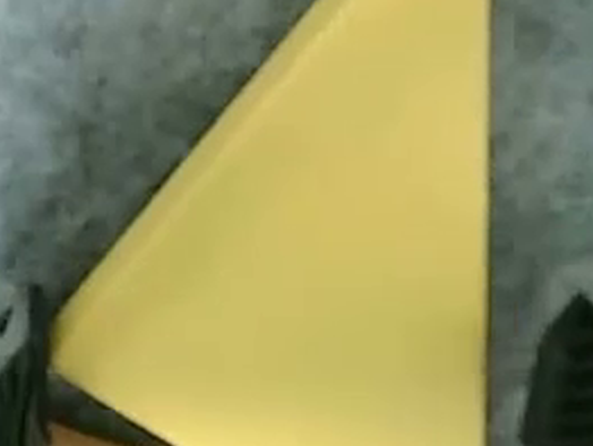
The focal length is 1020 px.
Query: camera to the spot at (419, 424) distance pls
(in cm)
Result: 12.4 cm
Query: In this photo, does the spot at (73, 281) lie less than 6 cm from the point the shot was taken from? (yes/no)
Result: no
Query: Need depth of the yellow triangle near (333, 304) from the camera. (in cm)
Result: 11.6 cm
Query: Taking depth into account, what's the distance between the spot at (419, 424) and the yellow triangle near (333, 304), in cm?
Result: 1.9 cm
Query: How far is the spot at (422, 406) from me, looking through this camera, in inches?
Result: 4.9 in
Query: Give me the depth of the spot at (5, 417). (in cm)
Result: 10.2 cm
